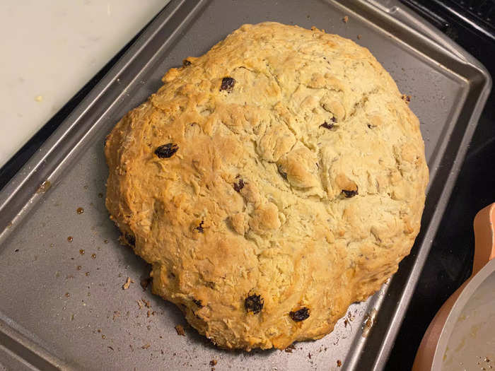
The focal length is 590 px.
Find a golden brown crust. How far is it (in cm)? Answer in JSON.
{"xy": [269, 184], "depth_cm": 44.1}
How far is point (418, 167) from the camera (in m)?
0.476
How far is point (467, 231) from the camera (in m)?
0.569
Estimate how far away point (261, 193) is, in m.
0.438
